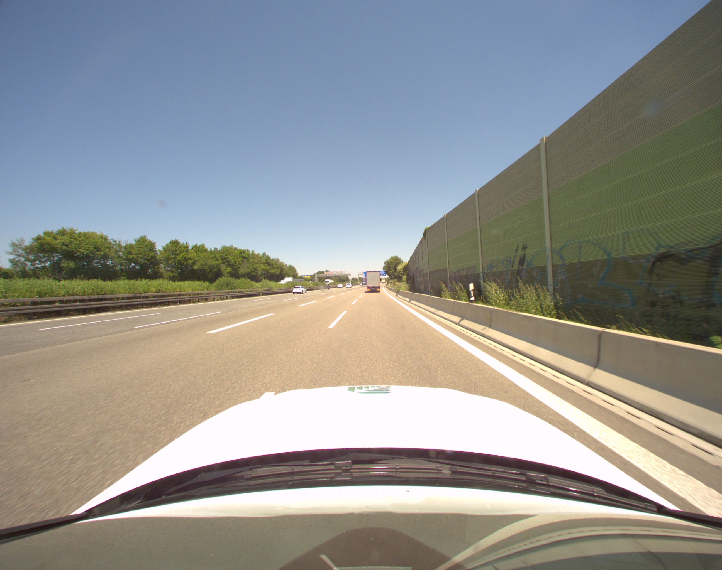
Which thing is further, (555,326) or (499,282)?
(499,282)

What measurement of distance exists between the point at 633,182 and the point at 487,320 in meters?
4.27

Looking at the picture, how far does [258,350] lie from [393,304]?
14.0m

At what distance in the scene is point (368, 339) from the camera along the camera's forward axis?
750cm

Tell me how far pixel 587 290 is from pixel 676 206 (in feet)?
7.78

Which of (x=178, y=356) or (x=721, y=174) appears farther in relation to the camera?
(x=178, y=356)

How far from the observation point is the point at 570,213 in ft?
22.1

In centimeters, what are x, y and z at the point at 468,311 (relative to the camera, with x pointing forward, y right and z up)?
(932, 353, -97)

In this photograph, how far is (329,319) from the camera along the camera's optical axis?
1207cm

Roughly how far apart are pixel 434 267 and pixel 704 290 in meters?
14.0

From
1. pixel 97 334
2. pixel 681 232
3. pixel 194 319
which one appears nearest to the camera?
pixel 681 232

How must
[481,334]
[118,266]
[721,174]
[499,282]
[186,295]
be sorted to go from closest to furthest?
[721,174] < [481,334] < [499,282] < [186,295] < [118,266]

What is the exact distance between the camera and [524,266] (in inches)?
342

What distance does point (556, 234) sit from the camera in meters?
7.25

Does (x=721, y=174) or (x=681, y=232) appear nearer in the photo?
(x=721, y=174)

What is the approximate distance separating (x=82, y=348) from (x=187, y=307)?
1686cm

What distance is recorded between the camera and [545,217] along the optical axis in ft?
25.0

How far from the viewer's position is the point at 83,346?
24.6 feet

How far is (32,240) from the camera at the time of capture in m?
34.0

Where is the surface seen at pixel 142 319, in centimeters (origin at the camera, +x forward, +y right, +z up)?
(1417, -1173, -184)

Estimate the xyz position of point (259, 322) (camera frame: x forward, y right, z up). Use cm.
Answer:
(1184, -468, -168)

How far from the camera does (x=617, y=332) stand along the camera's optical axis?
177 inches

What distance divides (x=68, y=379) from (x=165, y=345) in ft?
8.93
